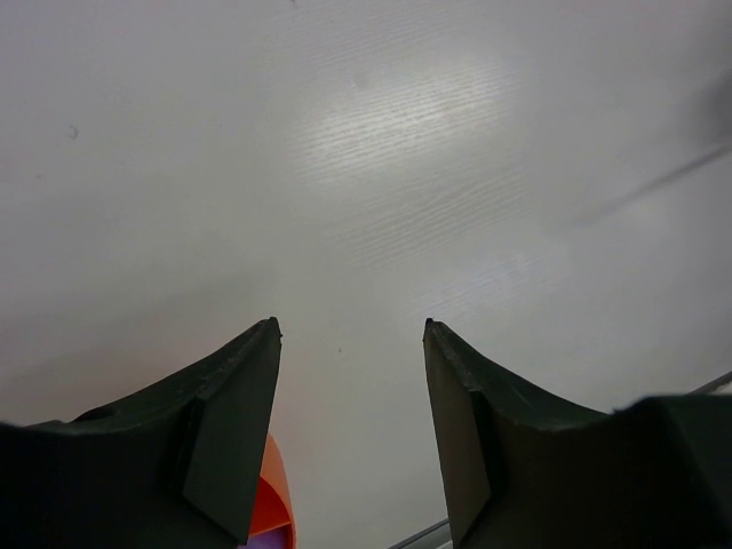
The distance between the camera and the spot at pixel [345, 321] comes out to 14.2 inches.
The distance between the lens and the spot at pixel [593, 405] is 17.9 inches.
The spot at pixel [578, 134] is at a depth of 15.1 inches.
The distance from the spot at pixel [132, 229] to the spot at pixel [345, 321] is 6.6 inches.
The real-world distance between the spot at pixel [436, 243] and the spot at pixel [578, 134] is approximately 6.2 inches.
